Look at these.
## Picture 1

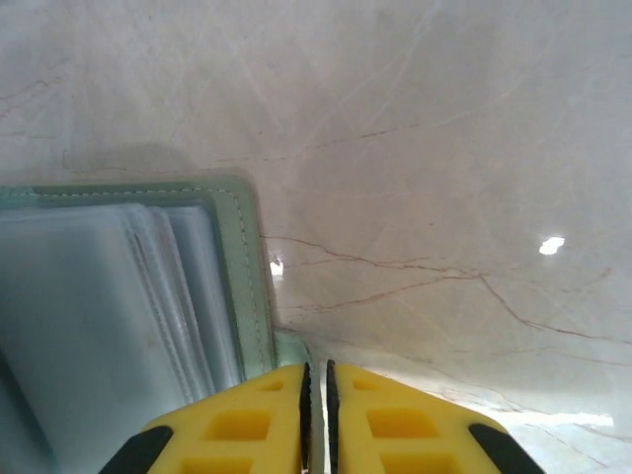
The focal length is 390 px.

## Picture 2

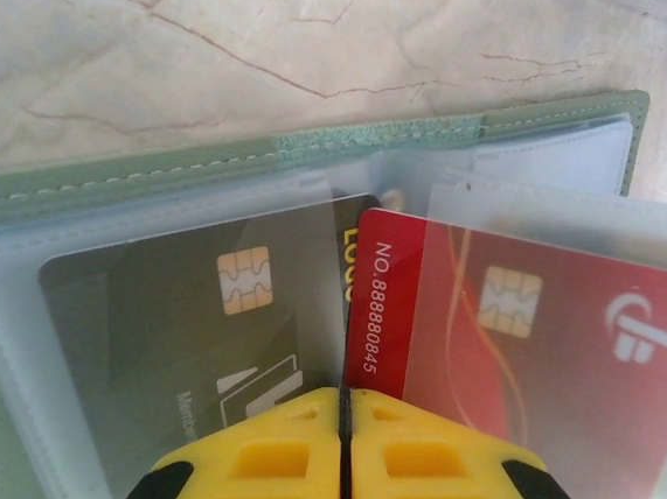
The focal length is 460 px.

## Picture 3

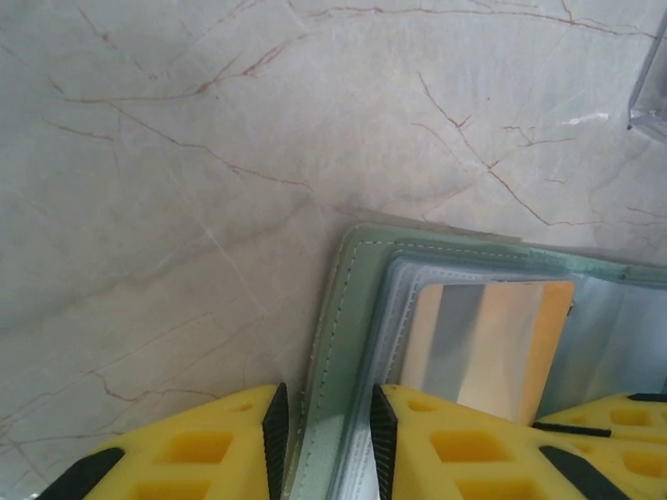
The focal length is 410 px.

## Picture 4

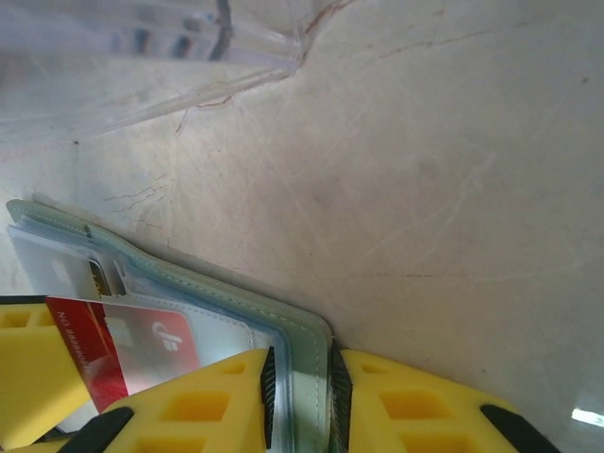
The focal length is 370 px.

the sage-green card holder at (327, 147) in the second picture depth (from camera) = 8 cm
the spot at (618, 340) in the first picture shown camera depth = 8 cm
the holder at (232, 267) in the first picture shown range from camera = 10 cm
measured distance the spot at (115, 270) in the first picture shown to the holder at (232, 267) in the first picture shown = 3 cm
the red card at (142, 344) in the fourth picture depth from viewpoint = 12 cm
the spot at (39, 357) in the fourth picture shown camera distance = 12 cm
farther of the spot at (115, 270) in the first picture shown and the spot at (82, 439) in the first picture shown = the spot at (82, 439) in the first picture shown
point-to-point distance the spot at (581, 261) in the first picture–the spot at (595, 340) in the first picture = 2 cm
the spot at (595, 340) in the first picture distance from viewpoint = 8 cm
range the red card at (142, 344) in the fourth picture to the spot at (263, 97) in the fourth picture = 9 cm
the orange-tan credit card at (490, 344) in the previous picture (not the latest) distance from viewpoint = 11 cm
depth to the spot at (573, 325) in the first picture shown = 8 cm
